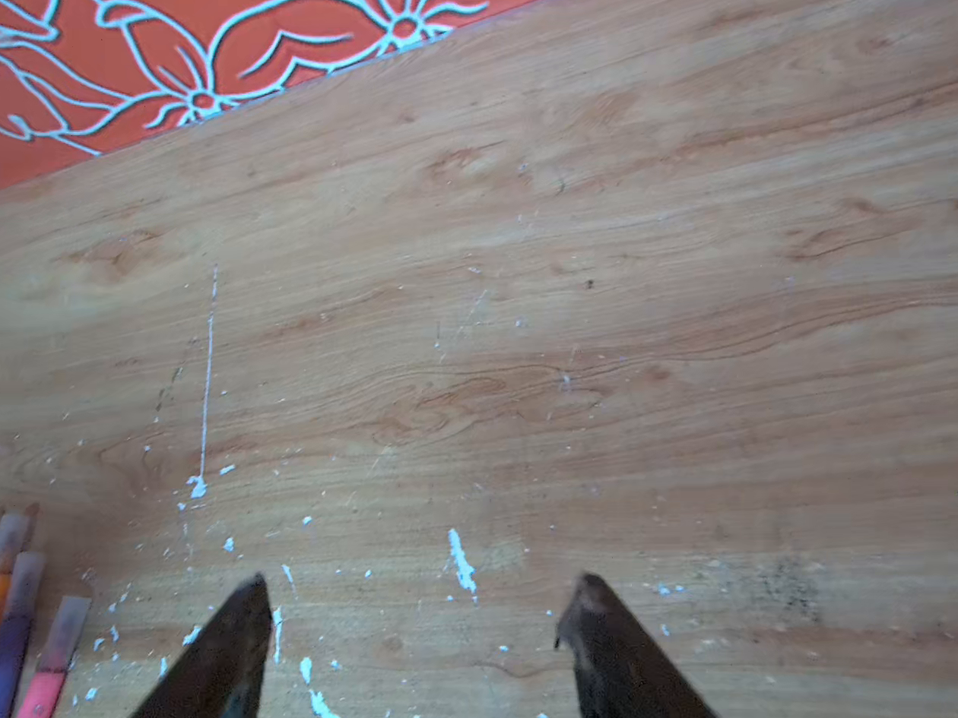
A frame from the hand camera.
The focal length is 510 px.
Distance of the purple pen located at (8, 650) from the gripper fingertips?
[A] 0.345 meters [B] 0.513 meters
A

Distance of the orange pen located at (14, 529) from the gripper fingertips?
[A] 0.199 meters [B] 0.381 meters
B

Distance of the pink pen located at (34, 716) from the gripper fingertips?
[A] 0.315 meters [B] 0.563 meters
A

